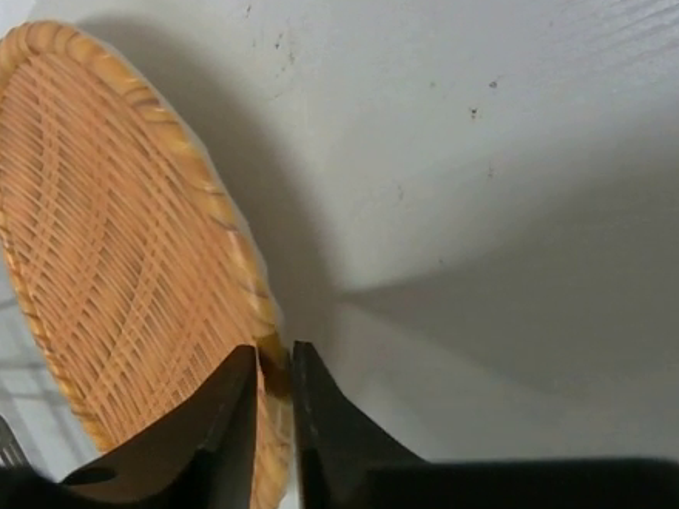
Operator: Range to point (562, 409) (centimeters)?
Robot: About 13.6 cm.
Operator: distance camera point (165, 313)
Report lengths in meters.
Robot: About 0.192 m from the camera.
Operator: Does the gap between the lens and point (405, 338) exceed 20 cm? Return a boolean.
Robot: false
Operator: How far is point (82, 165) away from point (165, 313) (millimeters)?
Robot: Approximately 56 mm.
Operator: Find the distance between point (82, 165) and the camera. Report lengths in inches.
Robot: I'd estimate 7.6 in.
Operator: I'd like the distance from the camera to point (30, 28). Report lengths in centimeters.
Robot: Its depth is about 17.3 cm.
